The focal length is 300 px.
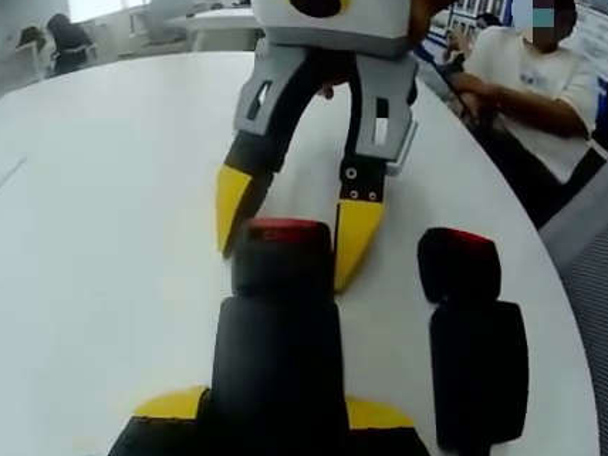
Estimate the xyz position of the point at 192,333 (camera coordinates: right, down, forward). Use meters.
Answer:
(-0.055, 0.052, 0.136)

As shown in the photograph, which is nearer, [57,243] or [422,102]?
[57,243]

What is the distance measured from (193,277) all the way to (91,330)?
0.067 meters

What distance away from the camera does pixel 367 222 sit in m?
0.150

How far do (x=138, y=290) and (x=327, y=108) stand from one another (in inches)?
12.09

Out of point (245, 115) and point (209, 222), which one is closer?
point (245, 115)

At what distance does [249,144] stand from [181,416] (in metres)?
0.139

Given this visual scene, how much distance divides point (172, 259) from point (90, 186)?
125mm

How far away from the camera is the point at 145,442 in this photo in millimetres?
61

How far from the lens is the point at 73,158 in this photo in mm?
242

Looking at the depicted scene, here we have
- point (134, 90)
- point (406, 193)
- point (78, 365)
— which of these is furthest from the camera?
point (134, 90)

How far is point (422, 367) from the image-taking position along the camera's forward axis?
13.8cm

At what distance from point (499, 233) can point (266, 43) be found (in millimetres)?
236

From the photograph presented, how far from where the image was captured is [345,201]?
0.151 m

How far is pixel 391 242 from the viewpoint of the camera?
20.1cm

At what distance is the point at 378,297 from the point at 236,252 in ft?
0.276

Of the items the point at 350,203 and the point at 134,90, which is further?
the point at 134,90

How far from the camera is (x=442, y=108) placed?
18.04 inches

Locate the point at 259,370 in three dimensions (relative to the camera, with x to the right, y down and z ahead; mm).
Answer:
(-15, 50, 98)

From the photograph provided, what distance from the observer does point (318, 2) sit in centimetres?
11.4

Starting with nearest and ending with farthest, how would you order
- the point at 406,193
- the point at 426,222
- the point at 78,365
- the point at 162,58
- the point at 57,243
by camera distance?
1. the point at 78,365
2. the point at 57,243
3. the point at 426,222
4. the point at 406,193
5. the point at 162,58

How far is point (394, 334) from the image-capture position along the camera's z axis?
15.0 cm

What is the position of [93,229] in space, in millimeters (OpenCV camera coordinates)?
(-149, -2, 177)
